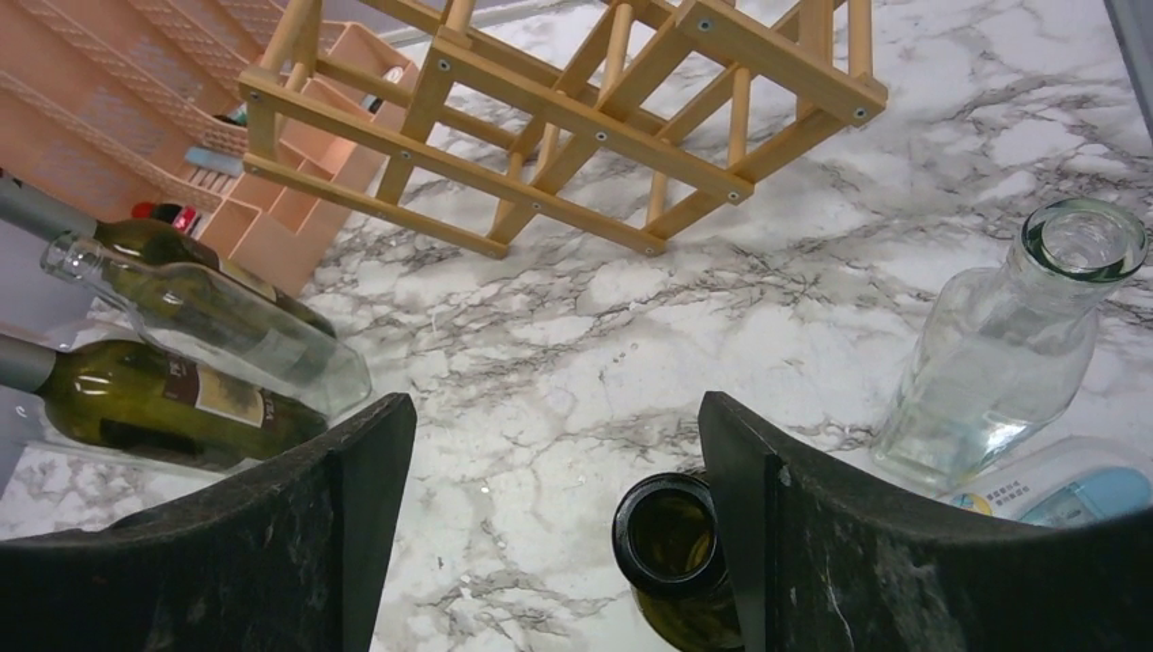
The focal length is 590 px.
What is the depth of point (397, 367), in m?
0.56
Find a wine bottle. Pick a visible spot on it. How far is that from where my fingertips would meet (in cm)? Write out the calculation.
Where the fingertips would meet: at (558, 405), depth: about 14.9 cm
Wine bottle: at (138, 401), depth: about 38.6 cm
Ahead = object depth - fingertip depth = 38.6 - 14.9 = 23.7 cm
Right of the fingertips: about -28.7 cm
Down from the fingertips: about 2.9 cm
Distance = sqrt(ahead^2 + right^2 + down^2) = sqrt(23.7^2 + (-28.7)^2 + 2.9^2) = 37.3 cm
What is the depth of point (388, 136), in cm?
41.2
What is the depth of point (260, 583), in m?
0.08
